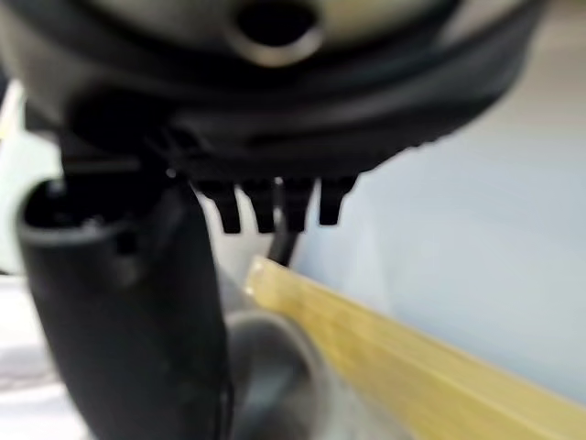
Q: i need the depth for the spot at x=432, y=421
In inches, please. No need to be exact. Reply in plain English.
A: It's roughly 6 in from the lens.
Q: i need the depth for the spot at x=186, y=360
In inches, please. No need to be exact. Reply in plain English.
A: It's roughly 3 in from the lens.
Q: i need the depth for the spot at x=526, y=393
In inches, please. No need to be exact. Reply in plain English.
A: It's roughly 5 in from the lens.
